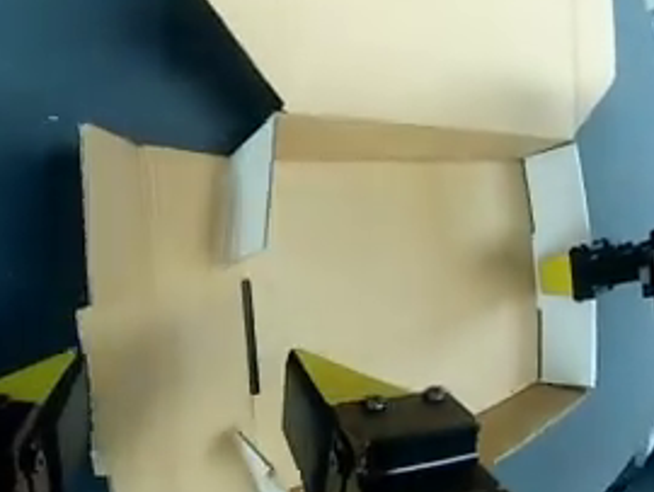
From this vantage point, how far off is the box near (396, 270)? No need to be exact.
9 in
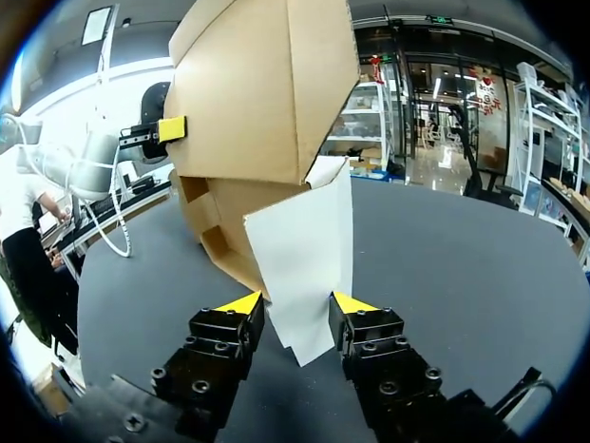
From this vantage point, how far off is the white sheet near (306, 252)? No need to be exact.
4 in
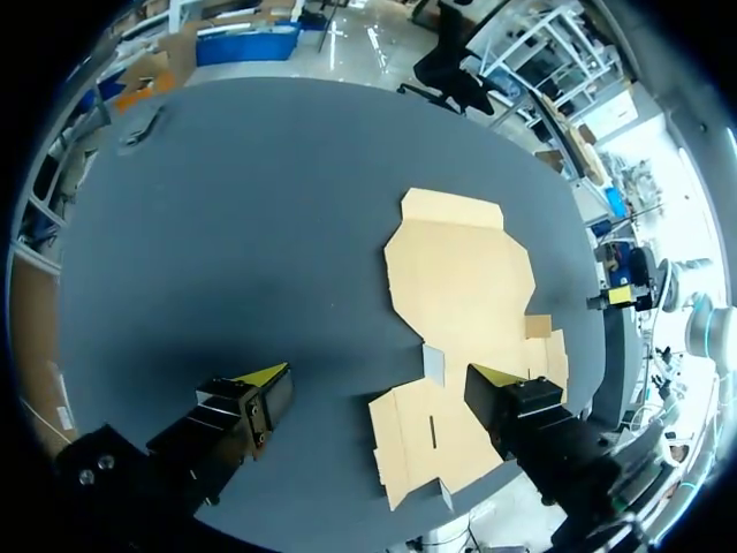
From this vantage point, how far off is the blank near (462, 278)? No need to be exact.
12 in
